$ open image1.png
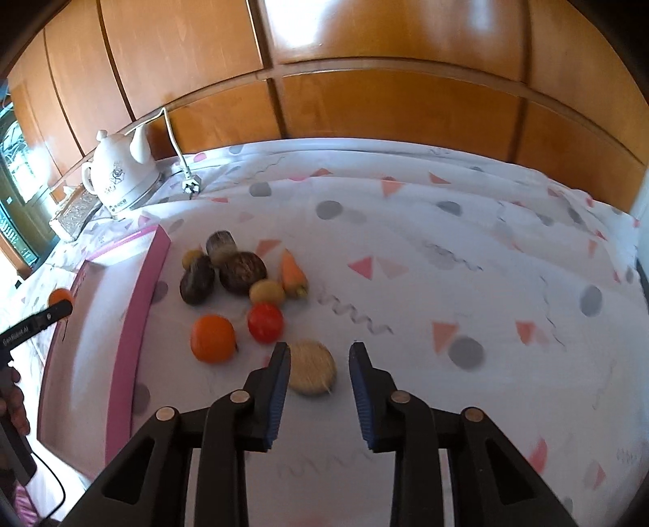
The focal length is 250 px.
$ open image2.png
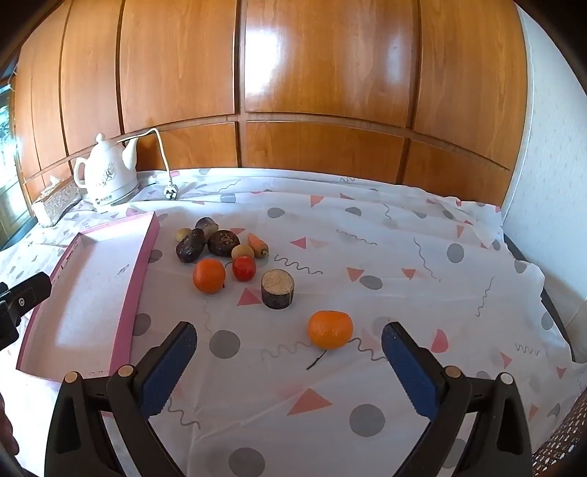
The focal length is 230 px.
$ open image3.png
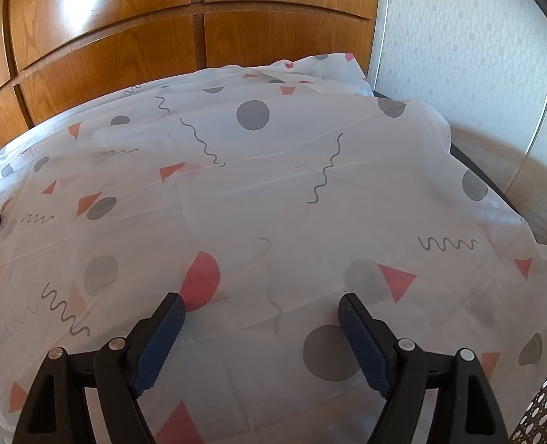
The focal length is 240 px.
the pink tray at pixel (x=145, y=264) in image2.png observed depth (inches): 10.4
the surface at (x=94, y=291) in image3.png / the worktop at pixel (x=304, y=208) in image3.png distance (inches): 6.0
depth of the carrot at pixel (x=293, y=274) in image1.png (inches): 8.3
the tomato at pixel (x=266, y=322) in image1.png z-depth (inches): 7.2
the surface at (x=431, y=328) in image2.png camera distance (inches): 8.4
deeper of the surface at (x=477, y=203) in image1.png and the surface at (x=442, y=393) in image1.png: surface at (x=477, y=203) in image1.png
